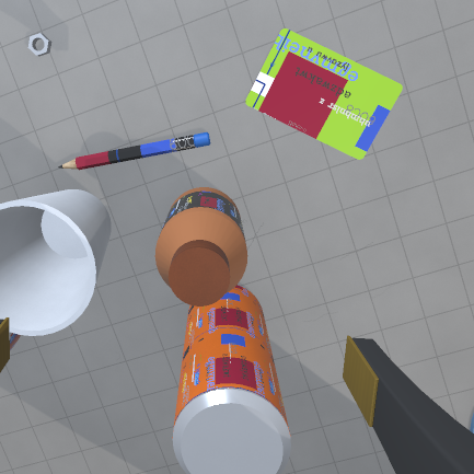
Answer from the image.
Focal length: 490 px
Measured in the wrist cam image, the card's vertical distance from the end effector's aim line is 67 millimetres up.
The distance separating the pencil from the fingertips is 203 millimetres.
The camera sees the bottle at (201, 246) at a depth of 235 millimetres.
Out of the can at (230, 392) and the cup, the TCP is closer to the can.
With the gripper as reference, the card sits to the right.
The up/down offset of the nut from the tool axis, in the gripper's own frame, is 103 millimetres up.
